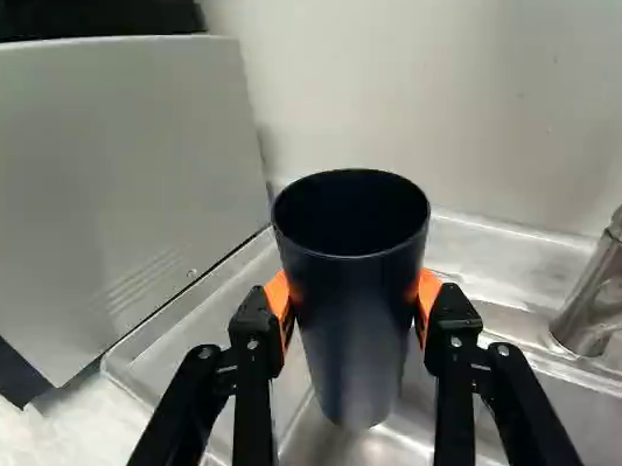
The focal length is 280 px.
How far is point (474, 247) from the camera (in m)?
0.415
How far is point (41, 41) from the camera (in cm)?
20.8
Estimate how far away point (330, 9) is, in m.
0.362
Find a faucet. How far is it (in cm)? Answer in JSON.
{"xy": [614, 298], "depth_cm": 26.1}
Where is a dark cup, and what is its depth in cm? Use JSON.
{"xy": [353, 225], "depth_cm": 19.2}
